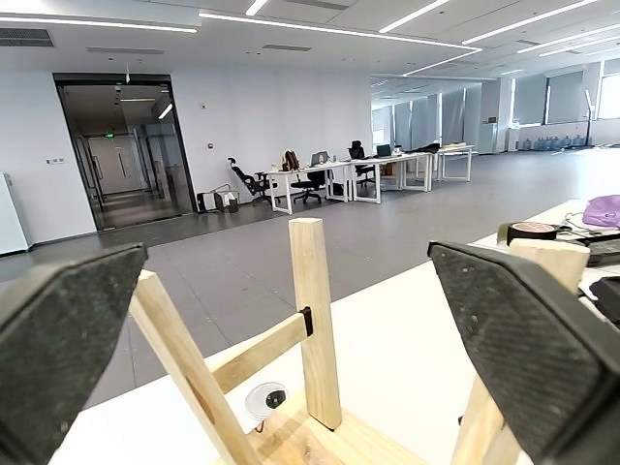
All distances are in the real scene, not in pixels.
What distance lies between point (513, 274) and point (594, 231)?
1.02m

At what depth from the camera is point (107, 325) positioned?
7.7 cm

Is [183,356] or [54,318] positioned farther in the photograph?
[183,356]

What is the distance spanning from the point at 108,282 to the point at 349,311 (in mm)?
539

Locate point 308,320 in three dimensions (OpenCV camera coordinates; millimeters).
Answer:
(2, 75, 284)

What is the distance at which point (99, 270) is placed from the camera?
7.3cm

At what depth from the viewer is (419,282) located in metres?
0.67

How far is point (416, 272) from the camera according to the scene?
0.73 meters

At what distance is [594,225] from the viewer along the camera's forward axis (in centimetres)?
82.8

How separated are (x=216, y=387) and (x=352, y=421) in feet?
0.58

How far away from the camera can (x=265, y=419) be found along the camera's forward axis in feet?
1.06

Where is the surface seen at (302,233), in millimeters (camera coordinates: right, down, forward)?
(-3, -9, 277)

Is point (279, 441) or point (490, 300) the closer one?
point (490, 300)

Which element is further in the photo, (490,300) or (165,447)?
(165,447)

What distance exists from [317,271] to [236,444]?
15.1 centimetres

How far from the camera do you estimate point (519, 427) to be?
2.39 inches

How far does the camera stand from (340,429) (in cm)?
30.4

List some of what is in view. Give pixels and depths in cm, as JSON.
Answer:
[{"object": "round grommet", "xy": [263, 396], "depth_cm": 39.4}]
